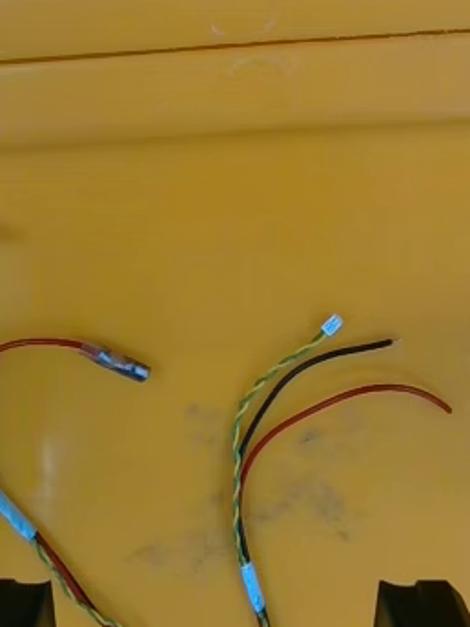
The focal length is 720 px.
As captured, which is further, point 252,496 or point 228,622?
point 228,622

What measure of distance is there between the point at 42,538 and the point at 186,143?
149 mm

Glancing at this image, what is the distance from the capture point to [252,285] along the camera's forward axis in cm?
21.0

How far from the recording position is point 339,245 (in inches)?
8.05

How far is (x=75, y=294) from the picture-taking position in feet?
0.695

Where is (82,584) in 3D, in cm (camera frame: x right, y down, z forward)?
(-5.5, 9.7, 26.6)

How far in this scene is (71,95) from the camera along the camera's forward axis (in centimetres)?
12.4

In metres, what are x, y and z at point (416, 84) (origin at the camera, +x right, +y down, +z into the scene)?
(0.032, -0.040, 0.123)

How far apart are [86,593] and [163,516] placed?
0.154ft

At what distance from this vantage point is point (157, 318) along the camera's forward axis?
0.215 m

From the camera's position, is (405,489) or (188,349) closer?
(188,349)

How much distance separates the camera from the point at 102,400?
0.229 meters

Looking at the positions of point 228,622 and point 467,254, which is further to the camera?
point 228,622

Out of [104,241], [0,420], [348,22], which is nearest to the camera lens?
[348,22]

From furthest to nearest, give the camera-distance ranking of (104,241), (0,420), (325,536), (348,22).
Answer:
(325,536) > (0,420) > (104,241) > (348,22)

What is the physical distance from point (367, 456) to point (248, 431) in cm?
4.0

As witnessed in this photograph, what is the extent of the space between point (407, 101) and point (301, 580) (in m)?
0.192

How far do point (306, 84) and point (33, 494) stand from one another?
0.588 feet

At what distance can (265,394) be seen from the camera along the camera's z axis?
0.747 feet

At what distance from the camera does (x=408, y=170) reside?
19.4 centimetres

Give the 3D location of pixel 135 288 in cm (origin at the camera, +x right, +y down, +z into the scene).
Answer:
(-2.9, -0.7, 21.1)

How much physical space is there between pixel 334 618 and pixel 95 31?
229 millimetres

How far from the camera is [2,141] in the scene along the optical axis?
5.05 inches
